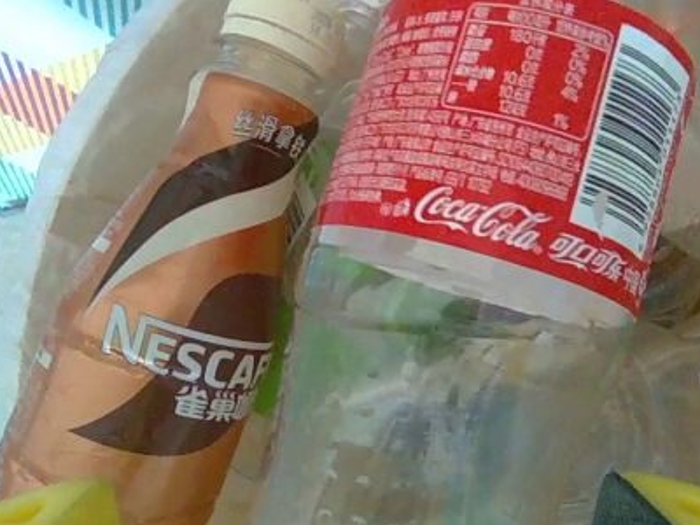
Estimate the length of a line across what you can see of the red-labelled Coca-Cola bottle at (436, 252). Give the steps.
Physical size ≈ 5.4 cm
Endpoints: (317, 221), (637, 304)
Size in the image = sqrt((637 - 317)^2 + (304 - 221)^2) = 331 px
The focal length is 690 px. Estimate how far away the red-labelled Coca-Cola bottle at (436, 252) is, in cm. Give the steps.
Distance = focal length * physical size / size in the image = 690 * 5.4 / 331 = 11.3 cm
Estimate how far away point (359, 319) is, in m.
0.11
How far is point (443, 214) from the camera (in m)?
0.11
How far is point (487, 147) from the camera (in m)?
0.11
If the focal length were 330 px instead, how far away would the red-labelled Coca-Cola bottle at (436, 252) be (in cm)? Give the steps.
Distance = focal length * physical size / size in the image = 330 * 5.4 / 331 = 5.4 cm
